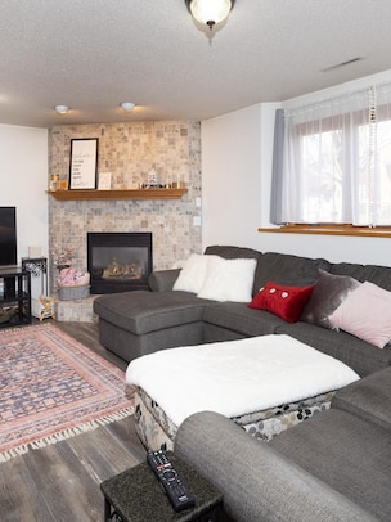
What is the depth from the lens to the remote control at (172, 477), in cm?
104.5
